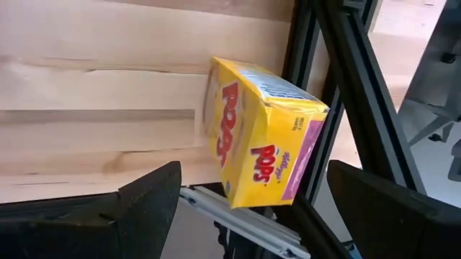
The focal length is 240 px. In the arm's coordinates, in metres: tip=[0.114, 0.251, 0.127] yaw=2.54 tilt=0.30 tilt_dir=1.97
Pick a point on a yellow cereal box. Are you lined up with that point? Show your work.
Yellow cereal box: at (264, 116)
Where the gripper would land: (244, 146)
Gap right in the picture ≈ 0.008 m
Gap up in the picture ≈ 0.020 m
Picture right, in the arm's axes = (cos(yaw), sin(yaw)) = (cos(2.54), sin(2.54)) = (-0.824, 0.566)
Picture up, in the arm's axes = (-sin(yaw), cos(yaw)) = (-0.566, -0.824)
Move = gap right × picture right + gap up × picture up = 0.008 × (-0.824, 0.566) + 0.020 × (-0.566, -0.824) = (-0.018, -0.012) m
Target = tip + move = (0.114, 0.251) + (-0.018, -0.012) = (0.096, 0.239) m
Distance to move = √((-0.018)² + (-0.012)²) = 0.022 m
Lined up (within 0.02 m)? 0.022 ≥ 0.02, so no
